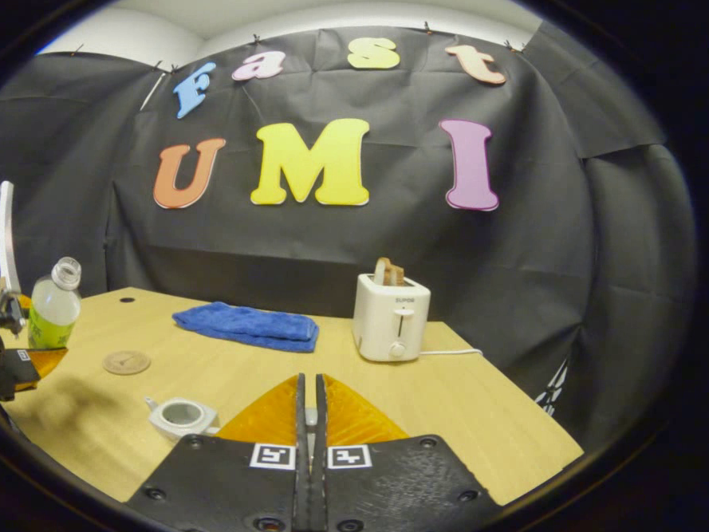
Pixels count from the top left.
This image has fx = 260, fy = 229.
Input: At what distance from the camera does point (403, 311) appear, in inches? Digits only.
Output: 17.4
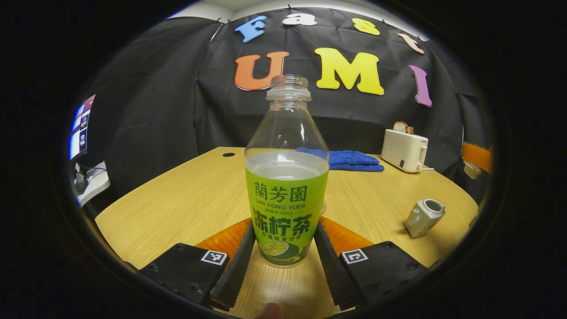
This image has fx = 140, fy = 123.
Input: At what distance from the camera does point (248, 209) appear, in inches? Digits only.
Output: 9.8
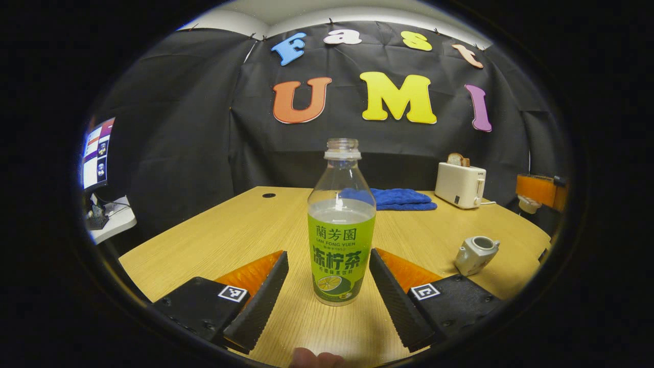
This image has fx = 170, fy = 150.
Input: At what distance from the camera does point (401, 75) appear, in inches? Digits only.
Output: 22.1
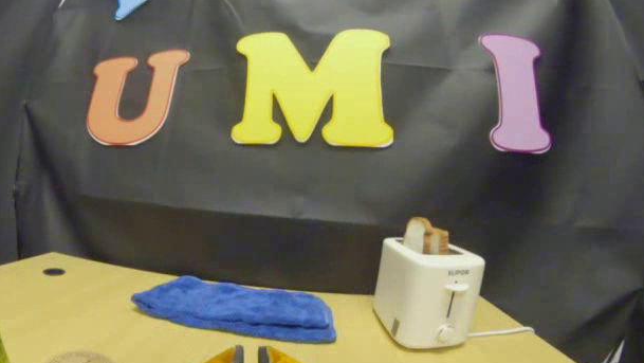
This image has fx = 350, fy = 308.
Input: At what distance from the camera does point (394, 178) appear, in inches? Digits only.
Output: 26.5
